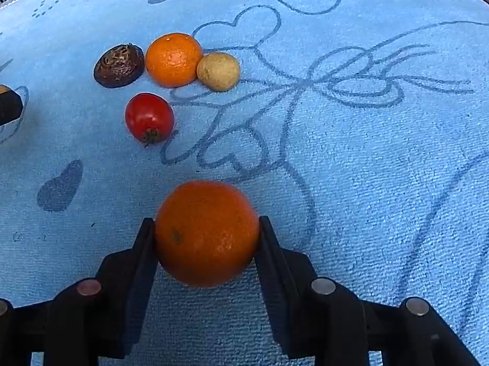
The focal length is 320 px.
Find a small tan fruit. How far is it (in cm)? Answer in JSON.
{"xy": [218, 70], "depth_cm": 19.1}
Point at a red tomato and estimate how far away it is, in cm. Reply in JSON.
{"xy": [149, 118], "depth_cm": 17.1}
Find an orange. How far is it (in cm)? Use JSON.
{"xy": [207, 233], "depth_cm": 10.0}
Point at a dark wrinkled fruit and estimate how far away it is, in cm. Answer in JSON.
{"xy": [118, 65], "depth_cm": 22.5}
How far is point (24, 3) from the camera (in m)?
0.450
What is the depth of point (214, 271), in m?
0.099
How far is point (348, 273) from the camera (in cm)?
11.0
